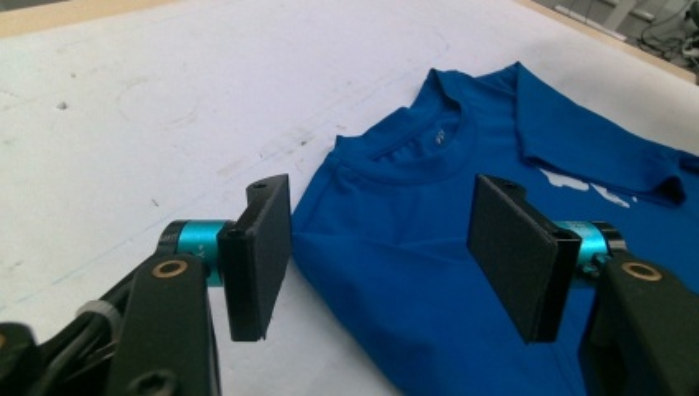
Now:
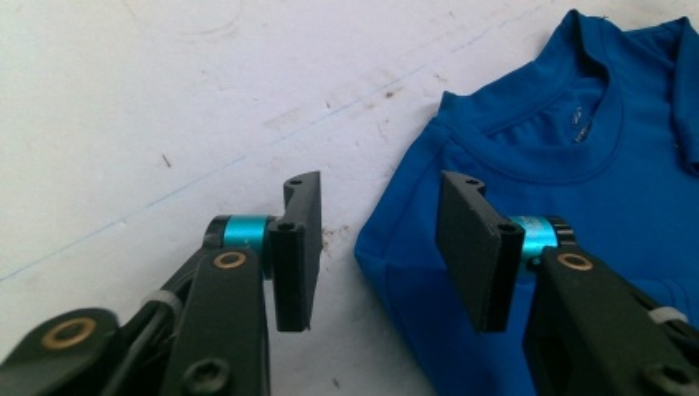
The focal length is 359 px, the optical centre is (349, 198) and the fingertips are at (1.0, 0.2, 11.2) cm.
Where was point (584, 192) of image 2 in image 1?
[444, 186]
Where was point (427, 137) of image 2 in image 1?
[326, 165]
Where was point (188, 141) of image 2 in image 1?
[168, 189]
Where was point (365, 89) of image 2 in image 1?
[286, 142]
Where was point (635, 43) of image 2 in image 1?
[485, 84]
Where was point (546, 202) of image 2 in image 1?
[415, 196]
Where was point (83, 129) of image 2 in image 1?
[99, 190]
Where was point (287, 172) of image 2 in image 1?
[234, 199]
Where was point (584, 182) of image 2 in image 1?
[445, 179]
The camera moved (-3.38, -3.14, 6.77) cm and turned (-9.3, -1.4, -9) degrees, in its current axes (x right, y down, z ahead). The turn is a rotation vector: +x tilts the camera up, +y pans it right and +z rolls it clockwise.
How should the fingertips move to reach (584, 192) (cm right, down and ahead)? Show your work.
In image 1: (444, 186)
Lens distortion: small
Without the rotation = (444, 186) rotated by (9.3, 1.4, 9) degrees = (460, 143)
Shift in x = 460 − 584 = -124 px
Pixels from centre = 460 − 349 = 111 px
Depth = (focal length × move right − pixels from centre × move ahead) / shift = (359 × (-3.38) − 111 × 6.77) / (-124) = (-1213.42 − 751.47) / (-124) = -1964.89 / (-124) = 15.8 cm
Right of the camera = (x − centre x) × depth / focal length = (584 − 349) × 15.8 / 359 = 10.3 cm
Down from the camera = (y − centre y) × depth / focal length = (192 − 198) × 15.8 / 359 = -0.3 cm
Offset = (right, down, depth) − fingertips = (10.3, -0.3, 15.8) − (1.0, 0.2, 11.2) = (9.3, -0.5, 4.6) cm
Is that point where the fingertips would close? no
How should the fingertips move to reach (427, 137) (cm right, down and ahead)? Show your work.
In image 1: (326, 165)
Lens distortion: small
Without the rotation = (326, 165) rotated by (9.3, 1.4, 9) degrees = (344, 102)
Shift in x = 344 − 427 = -83 px
Pixels from centre = 344 − 349 = -5 px
Depth = (focal length × move right − pixels from centre × move ahead) / shift = (359 × (-3.38) − (-5) × 6.77) / (-83) = (-1213.42 − (-33.85)) / (-83) = -1179.57 / (-83) = 14.2 cm
Right of the camera = (x − centre x) × depth / focal length = (427 − 349) × 14.2 / 359 = 3.1 cm
Down from the camera = (y − centre y) × depth / focal length = (137 − 198) × 14.2 / 359 = -2.4 cm
Offset = (right, down, depth) − fingertips = (3.1, -2.4, 14.2) − (1.0, 0.2, 11.2) = (2.1, -2.6, 3.0) cm
Is that point where the fingertips would close? no
